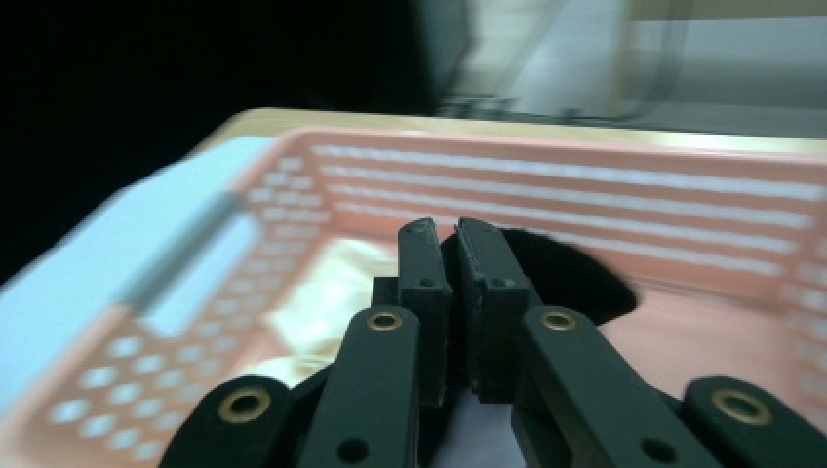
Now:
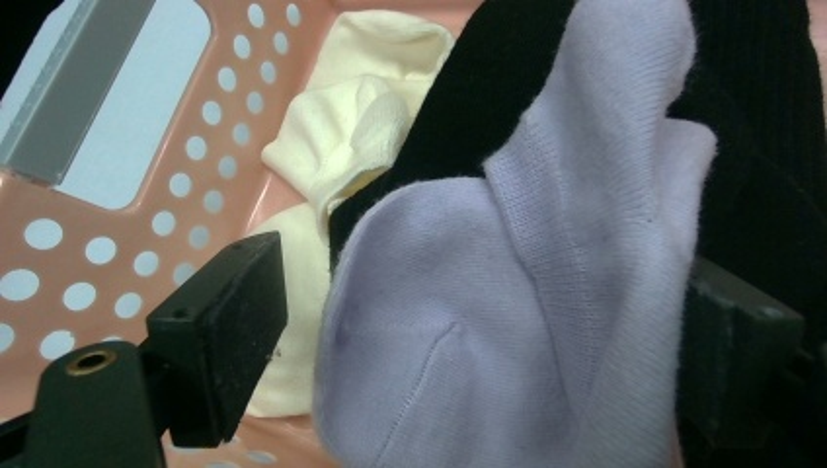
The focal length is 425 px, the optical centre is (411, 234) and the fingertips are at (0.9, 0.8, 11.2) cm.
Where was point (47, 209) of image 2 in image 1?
[134, 332]
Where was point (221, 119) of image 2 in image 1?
[247, 291]
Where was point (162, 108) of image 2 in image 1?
[214, 278]
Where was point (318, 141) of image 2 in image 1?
[307, 315]
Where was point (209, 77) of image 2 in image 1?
[248, 263]
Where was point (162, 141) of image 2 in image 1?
[207, 297]
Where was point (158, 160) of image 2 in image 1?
[201, 310]
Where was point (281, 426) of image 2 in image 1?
out of view
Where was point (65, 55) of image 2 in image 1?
[179, 236]
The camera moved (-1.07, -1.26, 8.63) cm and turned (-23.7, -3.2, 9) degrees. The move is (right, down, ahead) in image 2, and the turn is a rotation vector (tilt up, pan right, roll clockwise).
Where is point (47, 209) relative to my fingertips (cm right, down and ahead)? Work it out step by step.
In image 1: (134, 332)
Lens distortion: small
With the camera's turn undone = (134, 332) rotated by (23.7, 3.2, -9) degrees = (178, 192)
Disparity in x = 178 - 47 = 131 px
Pixels from centre = 178 - 411 = -233 px
Depth = (focal length × move right - pixels from centre × move ahead) / disparity = (425 × (-1.07) - (-233) × 8.63) / 131 = (-454.75 - (-2010.79)) / 131 = 1556.04 / 131 = 11.9 cm
Right of the camera = (x - centre x) × depth / focal length = (47 - 411) × 11.9 / 425 = -10.2 cm
Down from the camera = (y - centre y) × depth / focal length = (209 - 234) × 11.9 / 425 = -0.7 cm
Offset = (right, down, depth) - fingertips = (-10.2, -0.7, 11.9) - (0.9, 0.8, 11.2) = (-11.1, -1.5, 0.7) cm
Between the fingers? no
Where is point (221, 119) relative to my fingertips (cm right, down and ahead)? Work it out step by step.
In image 1: (247, 291)
Lens distortion: small
With the camera's turn undone = (247, 291) rotated by (23.7, 3.2, -9) degrees = (268, 137)
Disparity in x = 268 - 221 = 47 px
Pixels from centre = 268 - 411 = -143 px
Depth = (focal length × move right - pixels from centre × move ahead) / disparity = (425 × (-1.07) - (-143) × 8.63) / 47 = (-454.75 - (-1234.09)) / 47 = 779.34 / 47 = 16.6 cm
Right of the camera = (x - centre x) × depth / focal length = (221 - 411) × 16.6 / 425 = -7.4 cm
Down from the camera = (y - centre y) × depth / focal length = (119 - 234) × 16.6 / 425 = -4.5 cm
Offset = (right, down, depth) - fingertips = (-7.4, -4.5, 16.6) - (0.9, 0.8, 11.2) = (-8.3, -5.3, 5.4) cm
Between the fingers? no
